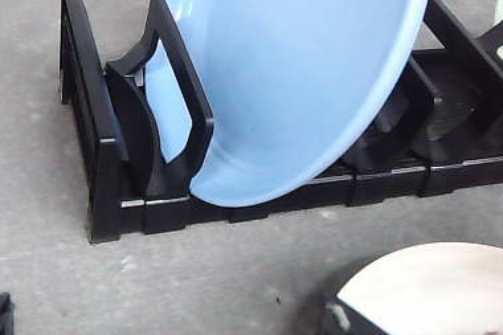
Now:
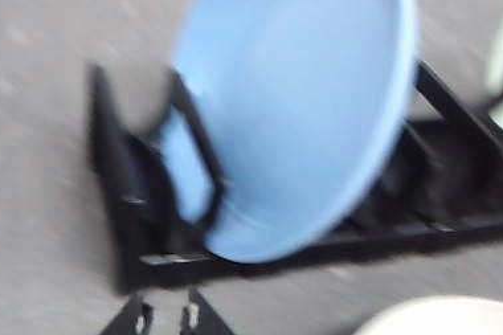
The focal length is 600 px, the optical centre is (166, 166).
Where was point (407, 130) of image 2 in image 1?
[409, 61]
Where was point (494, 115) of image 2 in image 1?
[499, 48]
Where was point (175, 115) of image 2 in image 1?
[156, 44]
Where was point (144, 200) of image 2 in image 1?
[121, 139]
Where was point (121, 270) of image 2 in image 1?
[95, 214]
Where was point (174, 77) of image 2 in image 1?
[155, 0]
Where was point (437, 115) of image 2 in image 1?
[438, 45]
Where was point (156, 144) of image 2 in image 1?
[136, 77]
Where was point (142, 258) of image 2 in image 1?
[123, 204]
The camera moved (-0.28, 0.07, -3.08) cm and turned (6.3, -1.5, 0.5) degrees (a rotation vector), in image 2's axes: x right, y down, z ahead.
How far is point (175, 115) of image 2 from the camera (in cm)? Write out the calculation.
In image 1: (156, 44)
Lens distortion: small
With the camera's turn undone = (156, 44) rotated by (-6.3, 1.5, -0.5) degrees = (171, 111)
Shift in x = 171 - 175 = -4 px, too small to triangulate
Depth by eye ≈ 40.0 cm
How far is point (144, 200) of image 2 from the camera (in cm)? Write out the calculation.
In image 1: (121, 139)
Lens distortion: small
With the camera's turn undone = (121, 139) rotated by (-6.3, 1.5, -0.5) degrees = (137, 205)
Shift in x = 137 - 144 = -7 px, too small to triangulate
Depth by eye ≈ 38.1 cm
